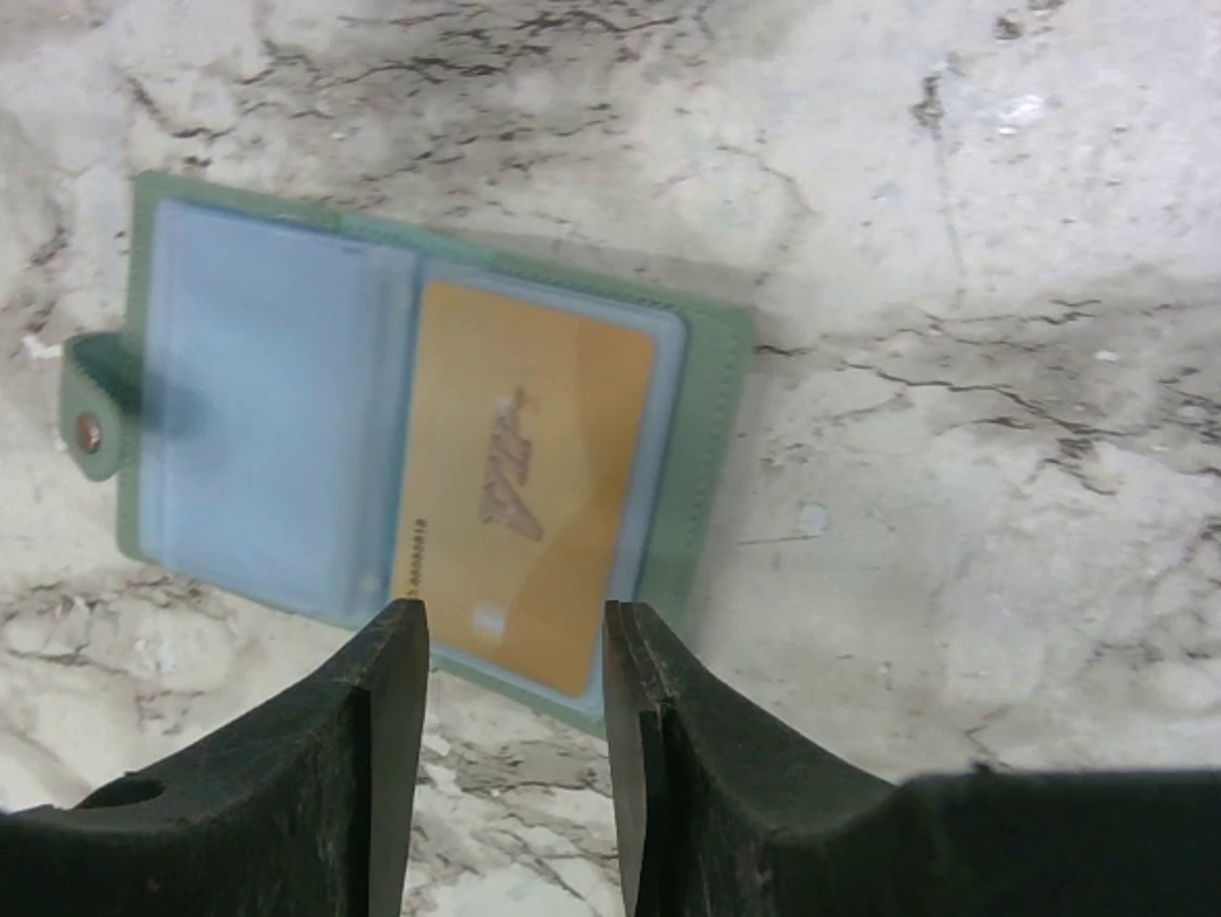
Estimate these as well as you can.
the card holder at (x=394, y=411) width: 3.9 in
